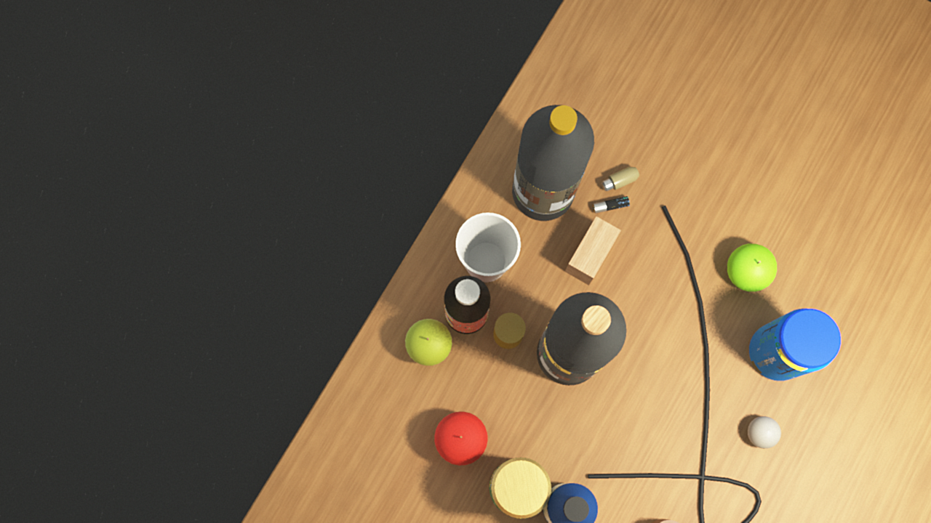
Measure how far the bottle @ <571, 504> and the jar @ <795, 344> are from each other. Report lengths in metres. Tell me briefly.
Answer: About 0.34 meters.
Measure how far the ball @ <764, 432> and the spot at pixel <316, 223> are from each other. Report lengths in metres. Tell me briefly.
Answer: About 1.15 meters.
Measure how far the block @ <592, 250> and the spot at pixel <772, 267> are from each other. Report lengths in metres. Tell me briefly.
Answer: About 0.24 meters.
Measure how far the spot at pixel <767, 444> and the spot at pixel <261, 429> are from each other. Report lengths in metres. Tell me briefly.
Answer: About 1.12 meters.
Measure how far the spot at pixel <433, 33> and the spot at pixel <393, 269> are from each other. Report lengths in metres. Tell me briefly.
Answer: About 0.53 meters.
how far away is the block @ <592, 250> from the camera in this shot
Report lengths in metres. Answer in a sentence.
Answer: The block @ <592, 250> sits about 1.46 meters away.
